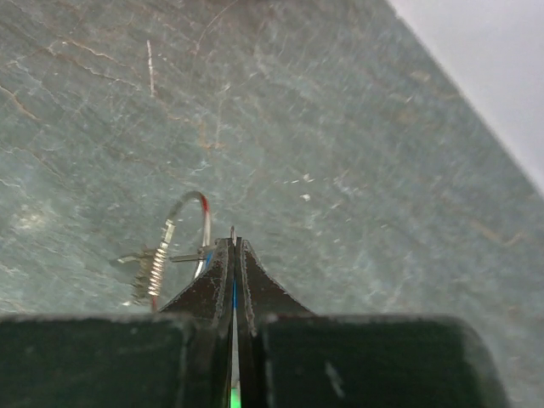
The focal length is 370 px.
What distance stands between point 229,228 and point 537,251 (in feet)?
1.696

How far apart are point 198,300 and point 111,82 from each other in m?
0.357

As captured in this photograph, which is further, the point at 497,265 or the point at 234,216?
the point at 497,265

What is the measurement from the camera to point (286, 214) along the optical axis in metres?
0.429

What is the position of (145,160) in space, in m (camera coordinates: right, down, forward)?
(-0.131, -0.045, 0.370)

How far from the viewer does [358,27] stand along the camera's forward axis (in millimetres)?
547

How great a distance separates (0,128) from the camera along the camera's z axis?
316mm

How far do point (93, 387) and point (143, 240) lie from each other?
0.343 meters

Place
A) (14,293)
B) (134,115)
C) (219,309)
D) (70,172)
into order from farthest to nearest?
1. (134,115)
2. (70,172)
3. (14,293)
4. (219,309)

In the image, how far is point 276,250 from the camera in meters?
0.414

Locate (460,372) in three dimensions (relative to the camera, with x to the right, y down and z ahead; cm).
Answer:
(1.6, 1.4, 3.2)

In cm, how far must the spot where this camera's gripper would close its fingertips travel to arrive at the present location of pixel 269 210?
27.2

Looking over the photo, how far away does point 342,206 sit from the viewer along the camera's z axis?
0.466m

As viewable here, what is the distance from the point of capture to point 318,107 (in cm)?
48.3

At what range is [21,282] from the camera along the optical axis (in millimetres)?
300

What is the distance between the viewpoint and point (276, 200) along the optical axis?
0.427 meters

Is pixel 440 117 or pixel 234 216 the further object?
pixel 440 117

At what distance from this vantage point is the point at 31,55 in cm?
34.1

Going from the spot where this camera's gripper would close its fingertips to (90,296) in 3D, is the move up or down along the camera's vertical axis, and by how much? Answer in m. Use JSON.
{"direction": "down", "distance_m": 0.067}

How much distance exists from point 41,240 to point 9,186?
0.057m

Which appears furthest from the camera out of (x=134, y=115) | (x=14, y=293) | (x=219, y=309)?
(x=134, y=115)

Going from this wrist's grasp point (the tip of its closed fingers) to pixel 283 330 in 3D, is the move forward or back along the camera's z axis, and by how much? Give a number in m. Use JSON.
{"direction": "back", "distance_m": 0.115}

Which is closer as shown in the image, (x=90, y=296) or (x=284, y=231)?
(x=90, y=296)

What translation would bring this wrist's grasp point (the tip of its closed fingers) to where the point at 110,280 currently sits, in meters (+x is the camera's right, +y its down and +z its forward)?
(-0.137, 0.054, 0.184)

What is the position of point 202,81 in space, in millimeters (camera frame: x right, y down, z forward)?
(-81, -142, 418)

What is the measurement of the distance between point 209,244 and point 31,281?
0.546ft

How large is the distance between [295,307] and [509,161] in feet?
2.219
